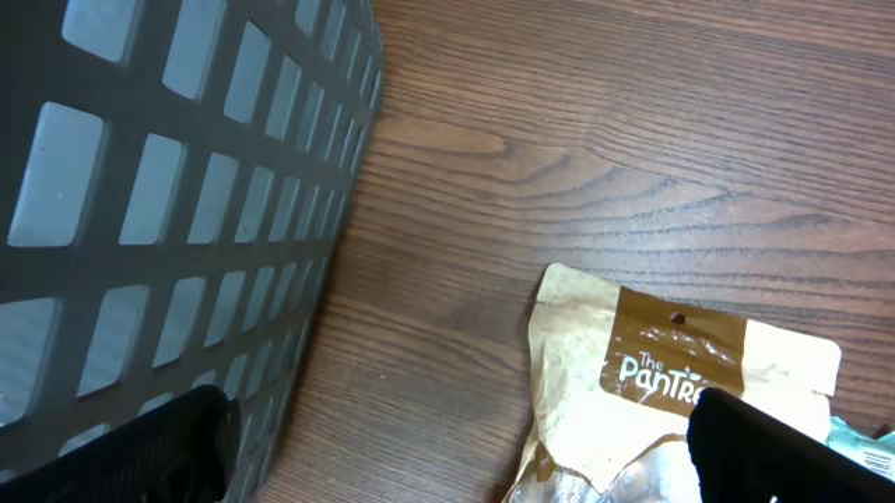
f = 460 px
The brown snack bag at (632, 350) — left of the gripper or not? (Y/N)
N

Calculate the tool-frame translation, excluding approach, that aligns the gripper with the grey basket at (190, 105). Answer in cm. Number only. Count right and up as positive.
[-6.3, 5.6]

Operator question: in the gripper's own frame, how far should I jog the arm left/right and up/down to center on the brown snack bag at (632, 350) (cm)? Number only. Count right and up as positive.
[9.9, -8.1]

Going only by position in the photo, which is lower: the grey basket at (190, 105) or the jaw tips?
the jaw tips

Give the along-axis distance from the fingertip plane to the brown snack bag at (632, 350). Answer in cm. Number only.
12.4

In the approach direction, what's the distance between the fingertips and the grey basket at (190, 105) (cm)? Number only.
4.5

